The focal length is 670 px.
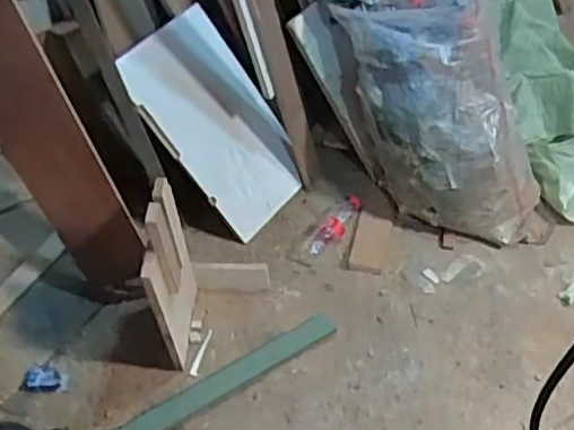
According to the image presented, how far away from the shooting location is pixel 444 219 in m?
1.654

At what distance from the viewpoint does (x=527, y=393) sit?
1.410m

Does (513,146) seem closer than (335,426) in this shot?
No

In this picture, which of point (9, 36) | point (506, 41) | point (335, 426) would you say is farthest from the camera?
point (506, 41)

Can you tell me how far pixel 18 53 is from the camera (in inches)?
49.86

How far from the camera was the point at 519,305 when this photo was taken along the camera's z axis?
1.565 meters

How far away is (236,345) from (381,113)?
62.3 cm

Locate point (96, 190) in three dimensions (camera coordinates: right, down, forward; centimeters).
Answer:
(-37.5, -4.5, 144.2)

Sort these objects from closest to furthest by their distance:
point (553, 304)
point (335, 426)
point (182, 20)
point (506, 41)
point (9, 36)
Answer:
point (9, 36), point (335, 426), point (553, 304), point (182, 20), point (506, 41)

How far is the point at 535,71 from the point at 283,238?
0.857 meters

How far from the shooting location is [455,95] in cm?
152.0

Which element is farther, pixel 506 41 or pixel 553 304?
pixel 506 41

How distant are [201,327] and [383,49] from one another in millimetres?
758

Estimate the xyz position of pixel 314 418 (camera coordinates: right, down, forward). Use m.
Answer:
(0.061, 0.442, 1.425)

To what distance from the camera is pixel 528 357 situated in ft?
4.792

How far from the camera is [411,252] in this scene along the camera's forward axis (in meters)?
1.702

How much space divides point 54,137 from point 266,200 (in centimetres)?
62.7

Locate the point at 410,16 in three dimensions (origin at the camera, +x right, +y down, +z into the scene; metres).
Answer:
(0.271, -0.423, 1.461)

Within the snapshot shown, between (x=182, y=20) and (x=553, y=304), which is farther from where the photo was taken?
(x=182, y=20)

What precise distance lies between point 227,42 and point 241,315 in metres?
0.686

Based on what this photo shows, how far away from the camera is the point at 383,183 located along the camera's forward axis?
1.771 metres

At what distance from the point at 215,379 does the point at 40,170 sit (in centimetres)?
55.2

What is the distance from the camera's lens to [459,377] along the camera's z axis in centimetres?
145.4
